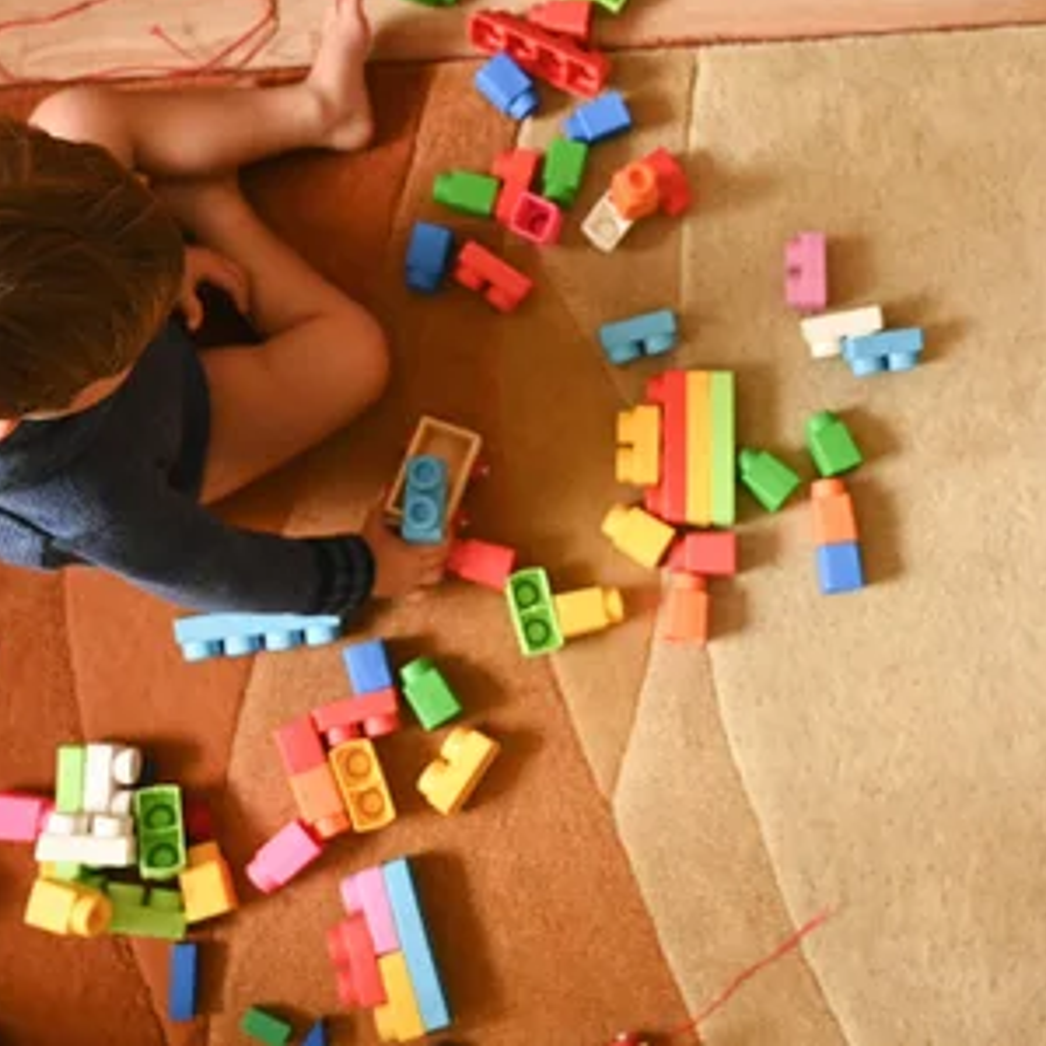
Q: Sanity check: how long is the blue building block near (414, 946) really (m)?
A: 0.14 metres
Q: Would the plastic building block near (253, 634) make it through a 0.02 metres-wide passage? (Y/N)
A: N
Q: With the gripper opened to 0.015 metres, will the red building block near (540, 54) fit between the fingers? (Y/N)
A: N
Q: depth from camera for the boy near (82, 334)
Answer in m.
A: 1.46 metres
